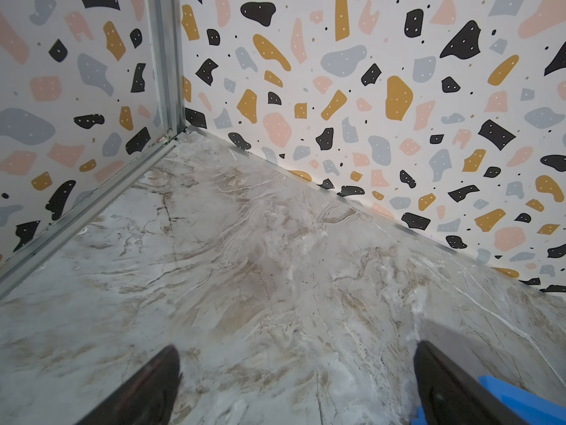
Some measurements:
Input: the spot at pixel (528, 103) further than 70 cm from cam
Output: nope
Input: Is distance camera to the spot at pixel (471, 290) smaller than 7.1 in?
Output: nope
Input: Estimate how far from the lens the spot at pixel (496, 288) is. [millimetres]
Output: The camera is 434 mm from the spot at pixel (496, 288).
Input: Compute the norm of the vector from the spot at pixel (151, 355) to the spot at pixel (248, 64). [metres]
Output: Looks like 0.399 m.
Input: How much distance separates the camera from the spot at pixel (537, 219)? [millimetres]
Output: I'd estimate 407 mm.
